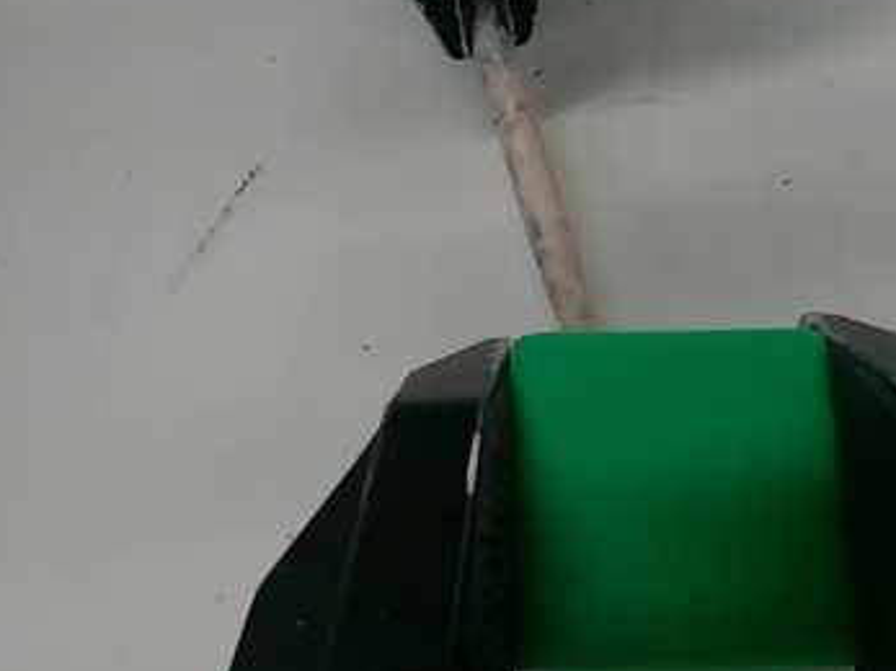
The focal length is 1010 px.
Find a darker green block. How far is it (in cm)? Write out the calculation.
Location: (677, 494)
Edge pixels: (677, 330), (686, 668)
Apparent size = sqrt((686 - 677)**2 + (668 - 330)**2) = 338 px
Physical size ~ 2.8 cm
Depth = focal length * physical size / apparent size = 1010 * 2.8 / 338 = 8.4 cm
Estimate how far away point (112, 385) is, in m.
0.12
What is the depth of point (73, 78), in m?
0.14
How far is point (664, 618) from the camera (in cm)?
7.9
